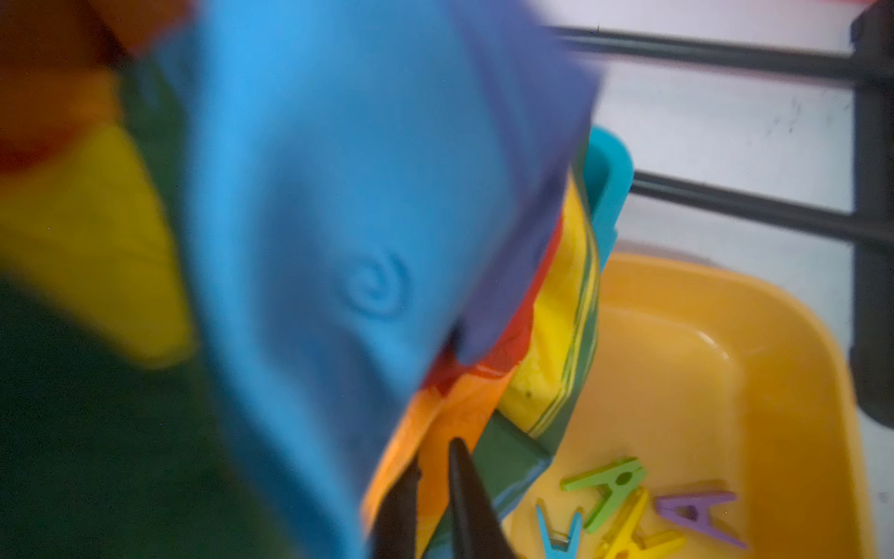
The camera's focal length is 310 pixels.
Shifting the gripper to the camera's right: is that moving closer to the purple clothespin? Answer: yes
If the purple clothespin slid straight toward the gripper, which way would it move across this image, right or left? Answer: left
